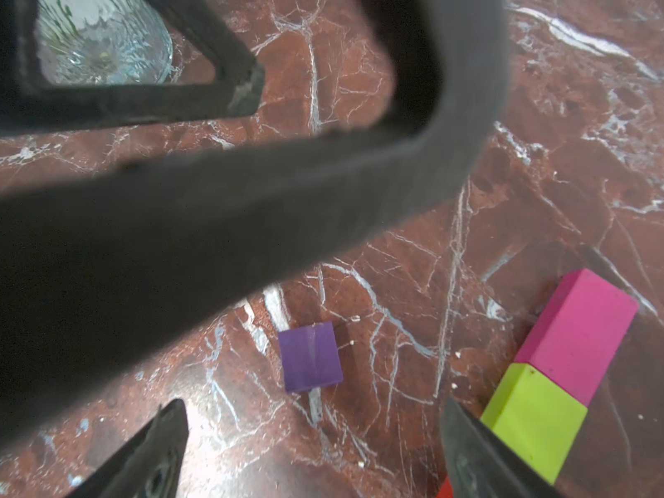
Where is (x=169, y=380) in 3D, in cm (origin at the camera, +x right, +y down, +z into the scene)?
(-9.4, 7.1, 15.6)

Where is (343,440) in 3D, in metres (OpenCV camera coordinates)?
(0.006, 0.093, 0.146)

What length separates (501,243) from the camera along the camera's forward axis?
18.1 cm

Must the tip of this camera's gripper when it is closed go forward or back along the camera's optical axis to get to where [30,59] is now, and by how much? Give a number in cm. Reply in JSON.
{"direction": "back", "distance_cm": 3.2}

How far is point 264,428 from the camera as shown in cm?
14.8

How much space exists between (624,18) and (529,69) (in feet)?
0.304

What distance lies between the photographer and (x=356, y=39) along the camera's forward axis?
0.242m

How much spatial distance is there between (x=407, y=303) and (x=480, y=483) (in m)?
0.096

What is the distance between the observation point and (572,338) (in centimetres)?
14.8

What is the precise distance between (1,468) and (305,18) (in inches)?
14.34

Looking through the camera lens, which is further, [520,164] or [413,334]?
[520,164]

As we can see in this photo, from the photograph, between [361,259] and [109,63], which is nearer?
[361,259]

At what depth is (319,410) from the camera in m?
0.151

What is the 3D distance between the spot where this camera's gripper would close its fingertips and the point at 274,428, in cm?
7.1

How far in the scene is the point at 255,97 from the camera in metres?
0.097

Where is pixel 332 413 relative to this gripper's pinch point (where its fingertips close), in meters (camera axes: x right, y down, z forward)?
(0.006, 0.031, 0.056)

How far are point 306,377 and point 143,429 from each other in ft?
0.262

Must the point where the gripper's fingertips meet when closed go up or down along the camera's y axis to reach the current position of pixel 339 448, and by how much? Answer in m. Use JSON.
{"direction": "down", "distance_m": 0.045}

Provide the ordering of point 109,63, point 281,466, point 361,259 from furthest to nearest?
point 109,63 → point 361,259 → point 281,466

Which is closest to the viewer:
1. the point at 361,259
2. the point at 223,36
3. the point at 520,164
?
the point at 223,36

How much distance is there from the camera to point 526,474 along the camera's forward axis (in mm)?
67

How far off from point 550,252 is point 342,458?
164 millimetres

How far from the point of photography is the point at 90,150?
0.689 ft

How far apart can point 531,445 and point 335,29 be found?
11.79 inches

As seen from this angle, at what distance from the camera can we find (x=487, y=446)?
7.4 centimetres

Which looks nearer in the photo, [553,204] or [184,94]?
[184,94]

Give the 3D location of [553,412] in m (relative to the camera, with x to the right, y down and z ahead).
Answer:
(0.102, 0.071, 0.138)
